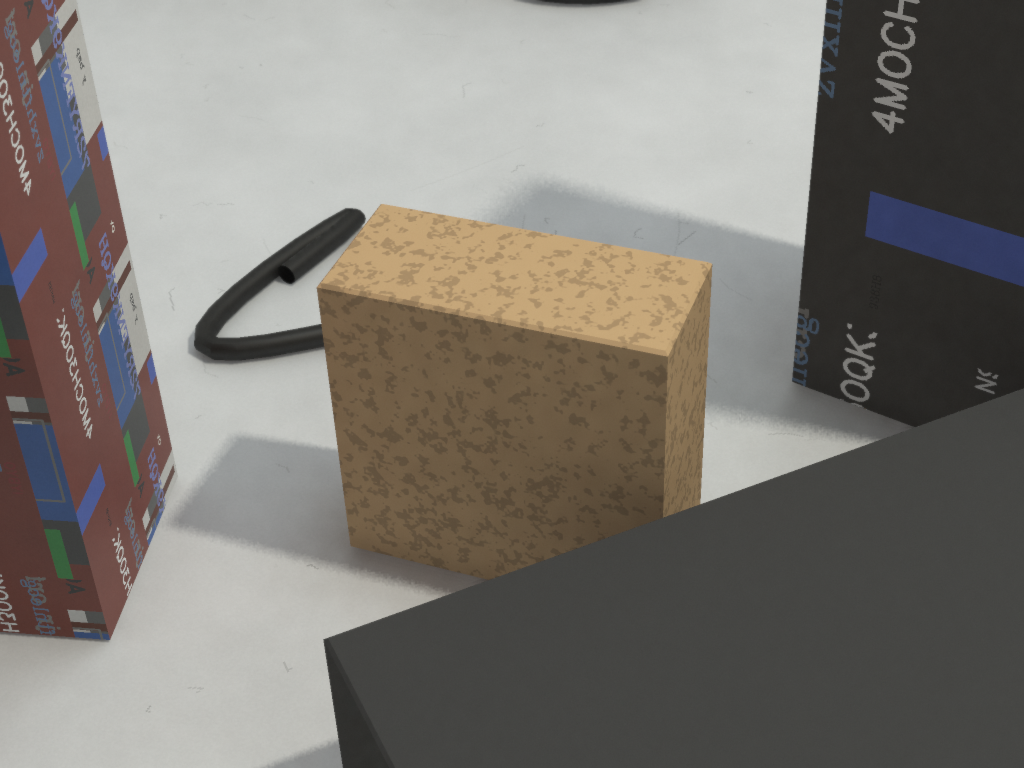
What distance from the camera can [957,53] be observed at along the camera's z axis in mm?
380

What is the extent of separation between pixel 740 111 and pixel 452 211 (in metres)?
0.11

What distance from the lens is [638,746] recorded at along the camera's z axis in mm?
309

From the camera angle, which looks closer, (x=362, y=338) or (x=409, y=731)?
(x=409, y=731)

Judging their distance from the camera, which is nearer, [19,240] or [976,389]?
[19,240]

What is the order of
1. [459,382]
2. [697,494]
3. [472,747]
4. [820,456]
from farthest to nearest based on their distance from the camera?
[820,456], [697,494], [459,382], [472,747]

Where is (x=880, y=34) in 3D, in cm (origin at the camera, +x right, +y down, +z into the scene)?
(8.5, -8.0, 38.9)

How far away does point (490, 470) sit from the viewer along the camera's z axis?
1.265 ft

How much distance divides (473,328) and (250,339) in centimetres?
13.4

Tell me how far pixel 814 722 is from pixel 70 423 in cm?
16.9

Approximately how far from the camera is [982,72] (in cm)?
37.9

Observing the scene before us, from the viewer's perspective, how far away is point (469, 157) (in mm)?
562

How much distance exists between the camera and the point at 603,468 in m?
0.37

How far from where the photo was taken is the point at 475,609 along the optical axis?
1.106 feet

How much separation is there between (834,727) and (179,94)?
37.8 centimetres

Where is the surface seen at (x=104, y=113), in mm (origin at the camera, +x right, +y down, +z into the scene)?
(-143, -95, 593)

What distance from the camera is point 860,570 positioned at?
0.34 metres
